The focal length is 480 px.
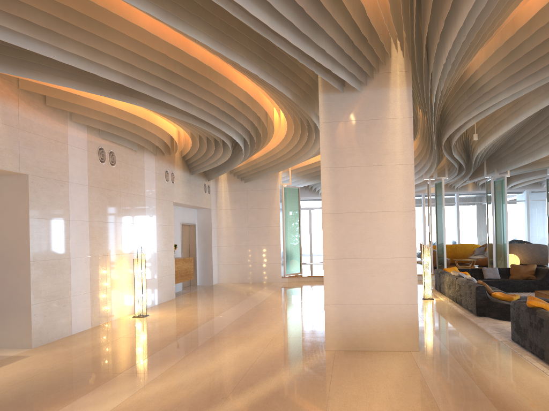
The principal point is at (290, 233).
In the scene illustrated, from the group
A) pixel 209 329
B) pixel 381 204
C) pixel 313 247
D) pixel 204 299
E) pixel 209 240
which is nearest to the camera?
pixel 381 204

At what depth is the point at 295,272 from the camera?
1708cm

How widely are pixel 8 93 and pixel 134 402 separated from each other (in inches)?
191

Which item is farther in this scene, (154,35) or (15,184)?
(15,184)

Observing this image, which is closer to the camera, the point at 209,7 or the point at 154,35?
the point at 209,7

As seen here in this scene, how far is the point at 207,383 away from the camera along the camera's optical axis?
5.14 meters

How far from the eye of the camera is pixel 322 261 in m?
23.8

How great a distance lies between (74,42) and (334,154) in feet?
11.0

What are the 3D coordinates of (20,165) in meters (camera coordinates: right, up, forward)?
(-3.94, 0.98, 6.93)

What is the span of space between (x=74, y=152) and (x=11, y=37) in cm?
390

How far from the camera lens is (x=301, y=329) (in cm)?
803

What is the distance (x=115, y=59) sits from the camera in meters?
5.58

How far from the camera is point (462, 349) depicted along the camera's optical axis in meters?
6.38

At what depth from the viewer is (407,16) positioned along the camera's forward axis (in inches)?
238

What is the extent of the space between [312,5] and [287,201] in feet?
40.3

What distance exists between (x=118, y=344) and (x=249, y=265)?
9551 mm

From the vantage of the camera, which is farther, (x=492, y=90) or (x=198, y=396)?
(x=492, y=90)

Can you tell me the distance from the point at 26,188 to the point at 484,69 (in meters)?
6.92

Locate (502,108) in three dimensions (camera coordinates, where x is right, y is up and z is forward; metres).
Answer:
(3.87, 2.28, 8.70)

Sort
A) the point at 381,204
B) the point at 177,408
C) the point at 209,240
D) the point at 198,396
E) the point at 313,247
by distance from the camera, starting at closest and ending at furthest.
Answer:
the point at 177,408 → the point at 198,396 → the point at 381,204 → the point at 209,240 → the point at 313,247

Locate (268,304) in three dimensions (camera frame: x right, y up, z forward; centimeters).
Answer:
(-52, -168, 1108)

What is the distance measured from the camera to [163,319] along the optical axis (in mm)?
9362

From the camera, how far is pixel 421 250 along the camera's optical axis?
18510 mm
